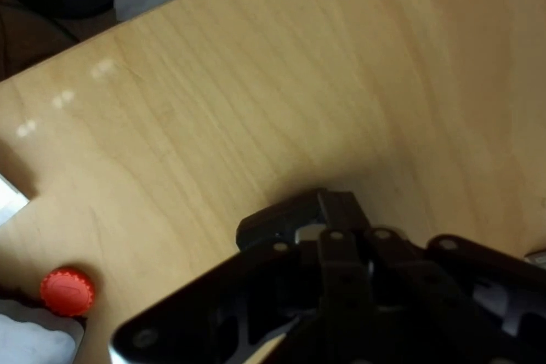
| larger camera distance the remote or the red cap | red cap |
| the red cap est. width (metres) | 0.034 |
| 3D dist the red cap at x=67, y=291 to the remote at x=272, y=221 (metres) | 0.138 |
